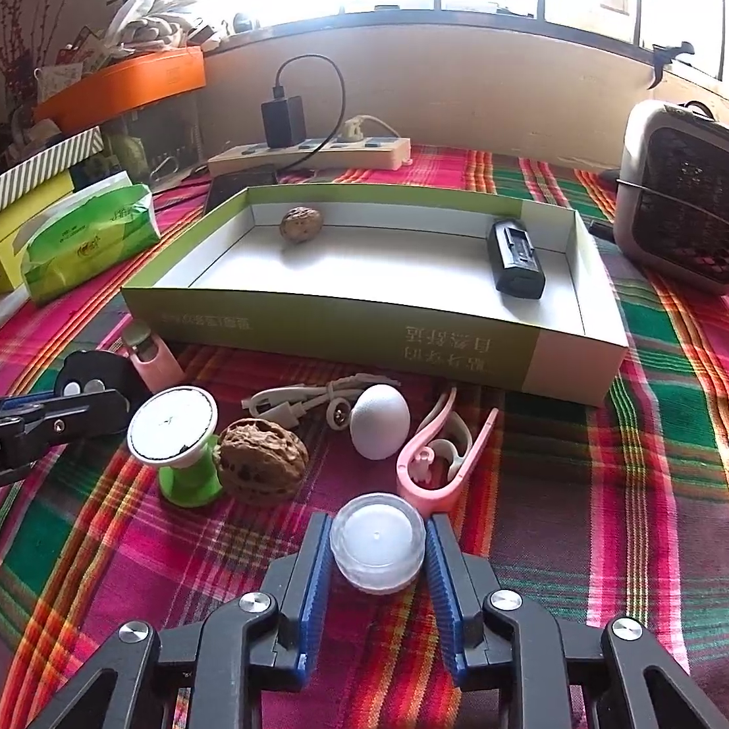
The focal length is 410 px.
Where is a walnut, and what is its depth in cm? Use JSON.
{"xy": [262, 463], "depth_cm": 12.1}
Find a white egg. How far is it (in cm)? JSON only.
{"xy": [378, 425], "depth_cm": 13.4}
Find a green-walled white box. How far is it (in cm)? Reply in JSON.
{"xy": [394, 285], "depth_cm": 21.8}
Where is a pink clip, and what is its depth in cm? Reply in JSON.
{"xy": [430, 502], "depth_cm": 11.9}
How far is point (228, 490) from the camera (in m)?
0.13
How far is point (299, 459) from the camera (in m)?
0.13
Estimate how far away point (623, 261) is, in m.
0.24
